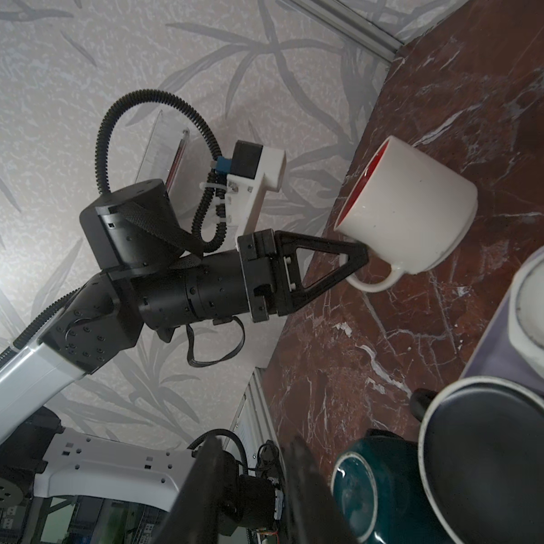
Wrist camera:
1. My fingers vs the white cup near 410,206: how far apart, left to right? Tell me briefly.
I'd say 12.2 cm to the right.
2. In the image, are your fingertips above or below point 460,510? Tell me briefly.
The fingertips appear above point 460,510 in the image.
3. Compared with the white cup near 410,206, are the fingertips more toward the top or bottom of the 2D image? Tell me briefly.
The fingertips are nearer the bottom of the 2D image than the white cup near 410,206.
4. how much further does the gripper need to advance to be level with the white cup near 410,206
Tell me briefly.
Roughly 16.0 cm.
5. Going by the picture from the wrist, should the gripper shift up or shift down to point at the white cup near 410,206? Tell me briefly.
That's a move up.
